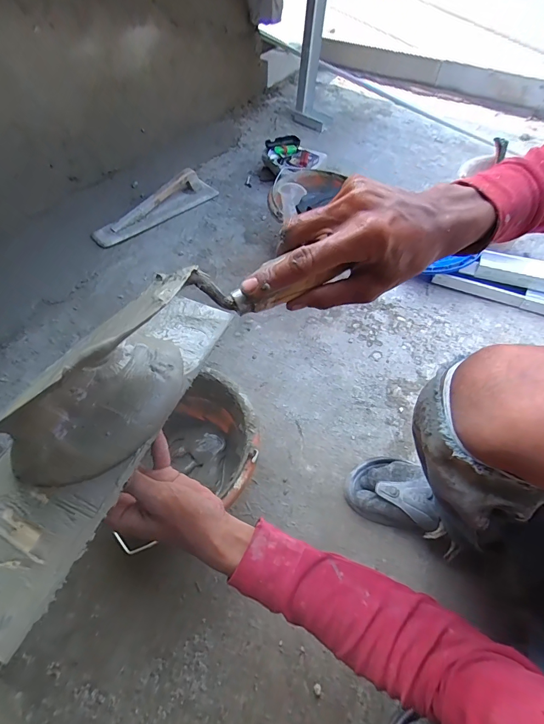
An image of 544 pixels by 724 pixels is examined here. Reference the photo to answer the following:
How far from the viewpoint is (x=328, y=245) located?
0.233 m

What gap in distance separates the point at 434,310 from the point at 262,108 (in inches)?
48.37

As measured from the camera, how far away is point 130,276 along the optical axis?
3.083 ft

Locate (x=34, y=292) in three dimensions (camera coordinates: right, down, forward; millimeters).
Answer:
(-605, -177, 892)

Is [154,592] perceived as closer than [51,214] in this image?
Yes

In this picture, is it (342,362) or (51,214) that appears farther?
(51,214)

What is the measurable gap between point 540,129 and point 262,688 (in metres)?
1.893

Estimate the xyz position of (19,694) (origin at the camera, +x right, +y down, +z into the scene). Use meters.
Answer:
(-0.344, 0.453, 0.476)

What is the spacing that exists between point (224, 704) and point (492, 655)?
379 millimetres

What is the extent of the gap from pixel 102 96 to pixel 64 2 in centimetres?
19.9

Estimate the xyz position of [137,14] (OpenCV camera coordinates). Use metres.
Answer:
(-0.393, -1.017, 1.023)

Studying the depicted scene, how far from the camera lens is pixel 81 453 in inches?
10.33

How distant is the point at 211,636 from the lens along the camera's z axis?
0.512 meters

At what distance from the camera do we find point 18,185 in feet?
3.118

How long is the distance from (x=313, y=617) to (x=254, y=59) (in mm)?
1818

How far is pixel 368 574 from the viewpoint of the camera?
33.5 cm

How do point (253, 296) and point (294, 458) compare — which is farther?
point (294, 458)

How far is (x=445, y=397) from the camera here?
267mm

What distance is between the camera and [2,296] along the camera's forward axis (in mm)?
885

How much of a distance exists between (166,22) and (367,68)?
981mm

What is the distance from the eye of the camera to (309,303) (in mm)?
281

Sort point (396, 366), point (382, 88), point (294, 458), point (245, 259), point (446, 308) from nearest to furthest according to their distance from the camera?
1. point (294, 458)
2. point (396, 366)
3. point (446, 308)
4. point (245, 259)
5. point (382, 88)

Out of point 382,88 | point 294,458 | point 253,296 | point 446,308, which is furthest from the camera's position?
point 382,88
